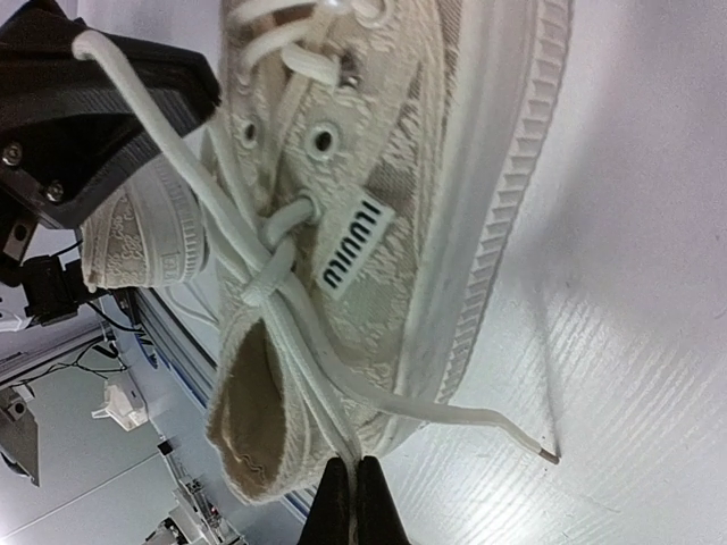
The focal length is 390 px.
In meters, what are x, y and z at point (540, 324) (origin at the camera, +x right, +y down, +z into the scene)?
(0.061, 0.017, 0.118)

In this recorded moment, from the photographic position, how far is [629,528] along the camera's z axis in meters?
0.111

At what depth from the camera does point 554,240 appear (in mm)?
106

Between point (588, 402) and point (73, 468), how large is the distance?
6.132 feet

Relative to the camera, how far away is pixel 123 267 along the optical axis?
0.749ft

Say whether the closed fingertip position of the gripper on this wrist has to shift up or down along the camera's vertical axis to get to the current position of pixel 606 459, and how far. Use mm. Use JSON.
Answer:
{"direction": "down", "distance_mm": 18}

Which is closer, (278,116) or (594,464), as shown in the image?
(278,116)

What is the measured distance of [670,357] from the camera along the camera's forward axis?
0.089 m

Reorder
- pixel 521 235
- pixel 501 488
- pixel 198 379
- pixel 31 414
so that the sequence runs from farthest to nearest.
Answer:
1. pixel 31 414
2. pixel 198 379
3. pixel 501 488
4. pixel 521 235

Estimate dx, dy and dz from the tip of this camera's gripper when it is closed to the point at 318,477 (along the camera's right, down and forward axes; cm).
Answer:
(-1.4, 1.4, 2.0)

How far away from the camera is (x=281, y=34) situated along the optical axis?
7.9 centimetres

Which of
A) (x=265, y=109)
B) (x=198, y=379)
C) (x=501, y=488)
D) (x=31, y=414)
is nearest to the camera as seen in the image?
(x=265, y=109)

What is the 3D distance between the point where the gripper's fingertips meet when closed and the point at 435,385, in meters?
0.043

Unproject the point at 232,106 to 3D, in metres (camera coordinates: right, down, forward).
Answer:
(-0.034, -0.046, 0.098)

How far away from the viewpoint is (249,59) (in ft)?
0.287

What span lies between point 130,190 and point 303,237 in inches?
8.05

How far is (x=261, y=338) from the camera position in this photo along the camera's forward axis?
114 mm

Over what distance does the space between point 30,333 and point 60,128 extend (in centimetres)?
77.1

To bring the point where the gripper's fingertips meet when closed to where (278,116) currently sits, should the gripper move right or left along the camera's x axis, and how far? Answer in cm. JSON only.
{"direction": "left", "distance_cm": 2.0}

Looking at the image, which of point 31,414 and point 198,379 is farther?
point 31,414

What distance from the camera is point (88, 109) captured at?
0.246 feet

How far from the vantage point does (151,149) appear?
9.2 cm

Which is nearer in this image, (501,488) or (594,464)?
(594,464)

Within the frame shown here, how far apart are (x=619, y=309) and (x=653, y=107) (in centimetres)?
5.8

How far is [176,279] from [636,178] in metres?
0.275

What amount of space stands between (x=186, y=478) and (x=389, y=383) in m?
0.850

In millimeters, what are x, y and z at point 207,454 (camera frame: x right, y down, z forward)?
(-214, 262, 497)
